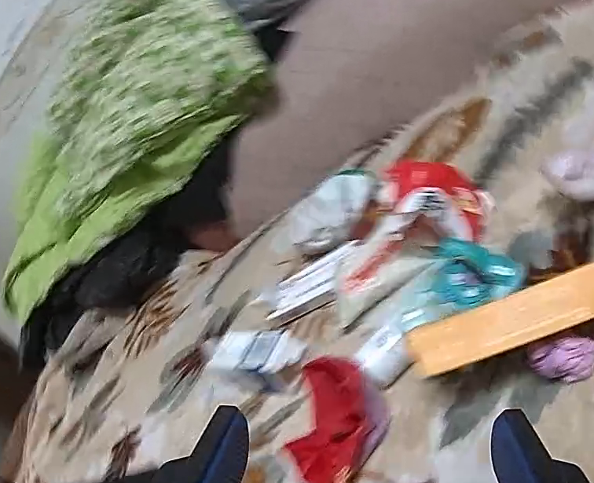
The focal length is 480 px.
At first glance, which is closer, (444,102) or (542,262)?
(542,262)

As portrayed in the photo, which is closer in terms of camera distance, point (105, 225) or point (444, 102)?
point (444, 102)

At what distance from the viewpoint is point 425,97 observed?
60.5 centimetres

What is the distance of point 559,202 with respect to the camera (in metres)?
0.292

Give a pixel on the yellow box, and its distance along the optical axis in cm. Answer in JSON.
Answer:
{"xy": [514, 316], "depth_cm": 20.0}

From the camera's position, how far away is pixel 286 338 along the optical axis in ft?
1.181

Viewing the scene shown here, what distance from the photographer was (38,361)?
0.861 m

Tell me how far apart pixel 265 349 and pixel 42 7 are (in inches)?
37.23

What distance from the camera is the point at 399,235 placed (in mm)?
340

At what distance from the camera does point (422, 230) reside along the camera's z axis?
1.098ft

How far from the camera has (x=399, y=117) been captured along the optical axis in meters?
0.622

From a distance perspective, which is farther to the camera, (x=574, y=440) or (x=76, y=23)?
(x=76, y=23)

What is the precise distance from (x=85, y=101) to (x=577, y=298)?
0.892m

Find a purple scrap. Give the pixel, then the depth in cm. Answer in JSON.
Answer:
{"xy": [565, 356], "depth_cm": 19.8}

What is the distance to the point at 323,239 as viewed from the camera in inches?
17.55

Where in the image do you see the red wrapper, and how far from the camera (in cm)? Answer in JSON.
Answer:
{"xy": [333, 430], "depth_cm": 26.6}

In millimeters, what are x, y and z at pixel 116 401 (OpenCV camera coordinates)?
(-252, 210, 603)

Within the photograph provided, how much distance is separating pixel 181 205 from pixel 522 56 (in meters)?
0.532

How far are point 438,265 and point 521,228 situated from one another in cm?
7.2

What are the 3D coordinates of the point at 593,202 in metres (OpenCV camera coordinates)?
(0.187, -0.029, 0.266)
